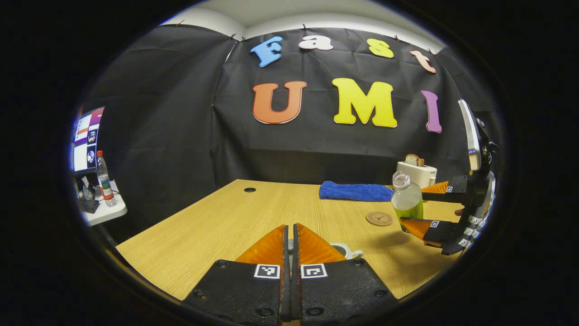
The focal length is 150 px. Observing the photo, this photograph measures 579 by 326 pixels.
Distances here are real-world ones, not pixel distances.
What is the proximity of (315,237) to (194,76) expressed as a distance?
975mm

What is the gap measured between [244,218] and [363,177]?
1.852 ft

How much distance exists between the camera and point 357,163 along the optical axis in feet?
2.058

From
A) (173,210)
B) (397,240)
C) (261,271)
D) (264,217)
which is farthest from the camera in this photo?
(173,210)

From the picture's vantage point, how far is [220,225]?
315mm

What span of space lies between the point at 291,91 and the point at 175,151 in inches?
27.83

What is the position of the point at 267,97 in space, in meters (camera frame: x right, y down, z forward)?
(-0.121, -0.430, 0.698)

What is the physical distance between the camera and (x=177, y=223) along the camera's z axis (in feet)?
0.895

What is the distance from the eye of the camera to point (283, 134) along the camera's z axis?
2.281 ft

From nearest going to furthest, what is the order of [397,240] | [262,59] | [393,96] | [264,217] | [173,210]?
[397,240]
[264,217]
[393,96]
[173,210]
[262,59]

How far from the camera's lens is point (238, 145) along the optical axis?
2.459ft

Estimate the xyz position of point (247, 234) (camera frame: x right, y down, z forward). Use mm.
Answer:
(-98, 179, 292)

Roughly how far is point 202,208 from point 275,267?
1.411ft

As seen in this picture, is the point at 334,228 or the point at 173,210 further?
the point at 173,210

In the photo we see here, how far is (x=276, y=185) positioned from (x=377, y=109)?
656 millimetres

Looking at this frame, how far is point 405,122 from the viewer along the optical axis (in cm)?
51.4

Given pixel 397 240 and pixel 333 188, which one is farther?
pixel 333 188

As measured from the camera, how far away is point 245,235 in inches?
11.32

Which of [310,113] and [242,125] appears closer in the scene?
[310,113]

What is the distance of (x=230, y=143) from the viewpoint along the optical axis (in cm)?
76.5

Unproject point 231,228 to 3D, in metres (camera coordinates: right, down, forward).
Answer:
(-0.144, 0.174, 0.306)

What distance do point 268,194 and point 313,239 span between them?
1.523 feet

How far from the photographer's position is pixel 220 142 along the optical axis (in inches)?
29.99
